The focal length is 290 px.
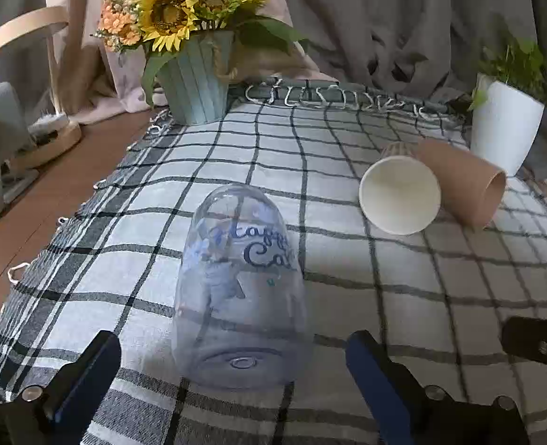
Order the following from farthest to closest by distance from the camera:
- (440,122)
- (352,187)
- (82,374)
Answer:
(440,122) > (352,187) > (82,374)

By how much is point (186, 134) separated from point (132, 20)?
0.204m

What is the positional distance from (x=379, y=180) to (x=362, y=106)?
0.371m

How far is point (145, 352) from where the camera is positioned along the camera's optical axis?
15.6 cm

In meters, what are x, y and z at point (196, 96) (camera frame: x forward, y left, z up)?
(0.430, 0.119, 0.209)

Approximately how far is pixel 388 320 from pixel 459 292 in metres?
0.078

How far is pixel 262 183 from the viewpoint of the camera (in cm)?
30.7

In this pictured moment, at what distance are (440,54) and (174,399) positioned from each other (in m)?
0.647

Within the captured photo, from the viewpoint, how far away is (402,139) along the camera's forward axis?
441mm

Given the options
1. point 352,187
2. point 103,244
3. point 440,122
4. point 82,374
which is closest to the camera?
point 82,374

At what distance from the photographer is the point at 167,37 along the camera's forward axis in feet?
1.019

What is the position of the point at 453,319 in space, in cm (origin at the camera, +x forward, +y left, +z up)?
(17.9, -13.8, -6.7)

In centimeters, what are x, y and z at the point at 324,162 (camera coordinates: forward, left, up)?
(35.4, -6.4, 7.5)

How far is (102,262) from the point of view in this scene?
214 millimetres

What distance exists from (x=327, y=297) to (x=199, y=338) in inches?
4.28

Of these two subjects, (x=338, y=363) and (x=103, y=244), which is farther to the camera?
(x=103, y=244)

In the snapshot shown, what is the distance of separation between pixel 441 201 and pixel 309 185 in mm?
152

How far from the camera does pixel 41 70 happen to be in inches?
20.43

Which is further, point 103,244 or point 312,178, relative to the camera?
point 312,178

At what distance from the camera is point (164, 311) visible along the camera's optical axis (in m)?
0.182

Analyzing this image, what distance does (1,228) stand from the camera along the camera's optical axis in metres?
0.259

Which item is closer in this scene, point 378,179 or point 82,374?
point 82,374

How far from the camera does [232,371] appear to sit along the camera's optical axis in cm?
11.9
